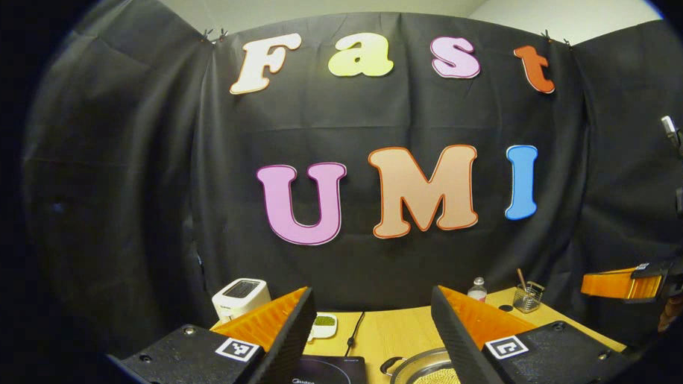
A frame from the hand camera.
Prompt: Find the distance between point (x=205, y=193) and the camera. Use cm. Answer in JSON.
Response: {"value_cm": 77.5}

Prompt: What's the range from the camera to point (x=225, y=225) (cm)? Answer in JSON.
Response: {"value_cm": 78.5}

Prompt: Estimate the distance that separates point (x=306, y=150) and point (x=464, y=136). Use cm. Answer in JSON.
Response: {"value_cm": 50.5}

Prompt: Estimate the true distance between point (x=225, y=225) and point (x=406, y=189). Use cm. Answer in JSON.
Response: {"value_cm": 63.8}

